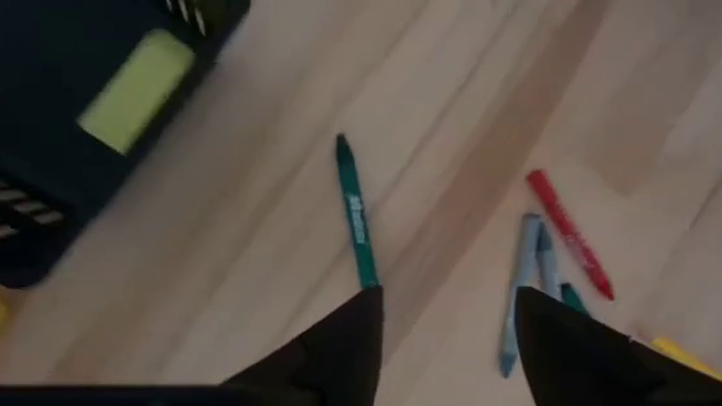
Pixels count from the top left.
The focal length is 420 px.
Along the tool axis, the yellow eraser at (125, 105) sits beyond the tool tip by 6.9 cm.
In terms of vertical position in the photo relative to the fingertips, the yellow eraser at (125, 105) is further up.
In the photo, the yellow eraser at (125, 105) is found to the left of the gripper.
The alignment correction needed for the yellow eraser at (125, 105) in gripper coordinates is 12.2 cm left and 4.8 cm up.
